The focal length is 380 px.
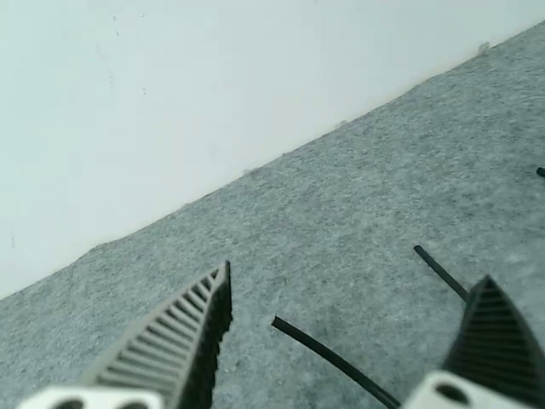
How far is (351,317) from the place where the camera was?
225 mm

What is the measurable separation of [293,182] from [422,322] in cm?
18.3

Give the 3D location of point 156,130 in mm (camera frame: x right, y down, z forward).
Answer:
(-115, -74, 392)

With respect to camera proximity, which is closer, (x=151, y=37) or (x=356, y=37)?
(x=151, y=37)

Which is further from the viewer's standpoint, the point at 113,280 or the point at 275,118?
the point at 275,118

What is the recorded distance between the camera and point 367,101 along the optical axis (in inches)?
17.53

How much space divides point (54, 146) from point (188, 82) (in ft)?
0.468

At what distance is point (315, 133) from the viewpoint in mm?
446

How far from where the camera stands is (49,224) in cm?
41.0

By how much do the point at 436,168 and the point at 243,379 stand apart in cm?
20.9

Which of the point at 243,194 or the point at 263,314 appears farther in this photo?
the point at 243,194

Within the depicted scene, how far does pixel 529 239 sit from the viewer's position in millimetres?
222

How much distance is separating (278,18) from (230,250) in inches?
8.85

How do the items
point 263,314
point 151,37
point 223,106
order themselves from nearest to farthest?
point 263,314, point 151,37, point 223,106

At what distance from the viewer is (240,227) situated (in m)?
0.338

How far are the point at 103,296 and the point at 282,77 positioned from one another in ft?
0.893

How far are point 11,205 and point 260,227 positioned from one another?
0.260 metres

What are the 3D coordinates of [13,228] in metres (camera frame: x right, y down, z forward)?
(-0.266, 0.026, 0.400)

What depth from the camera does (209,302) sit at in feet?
0.338

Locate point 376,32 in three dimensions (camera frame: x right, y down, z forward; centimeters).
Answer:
(11.2, -17.9, 40.4)

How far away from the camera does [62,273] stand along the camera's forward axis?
0.388 meters

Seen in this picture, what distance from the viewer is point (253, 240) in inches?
12.43

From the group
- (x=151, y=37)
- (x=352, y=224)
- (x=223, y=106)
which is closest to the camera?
(x=352, y=224)
